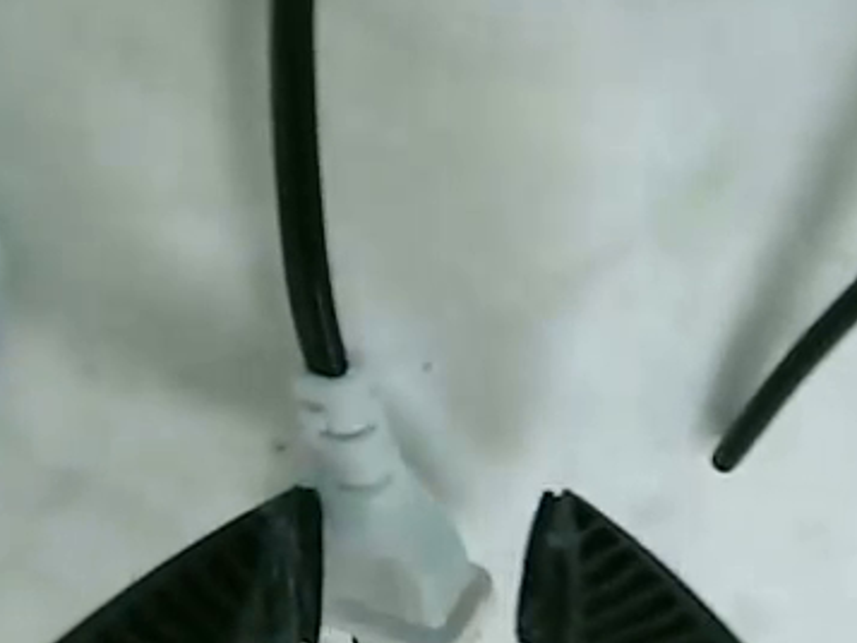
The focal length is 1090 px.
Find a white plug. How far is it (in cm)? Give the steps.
Position in the image: (404, 589)
Edge pixels: (324, 571), (436, 501)
Apparent span = √((436 − 324)² + (571 − 501)²) = 132 px
Real span ≈ 1.6 cm
Depth = focal length × real span ÷ apparent span = 1090 × 1.6 ÷ 132 = 13.2 cm
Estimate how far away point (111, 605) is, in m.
0.108
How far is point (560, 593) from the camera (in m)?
0.113
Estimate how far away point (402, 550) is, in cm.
12.9
